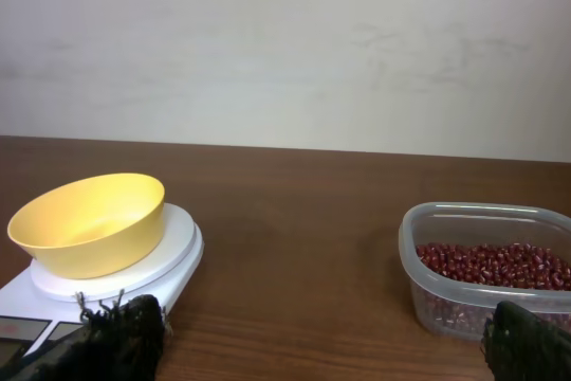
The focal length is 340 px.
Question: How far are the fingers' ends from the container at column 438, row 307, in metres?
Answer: Roughly 0.197 metres.

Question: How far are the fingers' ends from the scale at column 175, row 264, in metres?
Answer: Roughly 0.266 metres.

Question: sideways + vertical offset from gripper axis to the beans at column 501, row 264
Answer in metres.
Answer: 0.149 metres to the right, then 0.110 metres down.

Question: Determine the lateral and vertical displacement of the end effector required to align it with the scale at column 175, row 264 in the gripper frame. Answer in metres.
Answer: 0.144 metres to the left, then 0.123 metres down.

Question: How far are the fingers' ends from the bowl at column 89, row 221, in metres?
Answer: Roughly 0.350 metres.

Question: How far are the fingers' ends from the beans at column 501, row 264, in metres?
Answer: Roughly 0.253 metres.

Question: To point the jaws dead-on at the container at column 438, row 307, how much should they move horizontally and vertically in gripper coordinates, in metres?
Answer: 0.084 metres to the right, then 0.121 metres down.

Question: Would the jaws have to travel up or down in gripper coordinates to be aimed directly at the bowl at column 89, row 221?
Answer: Down.

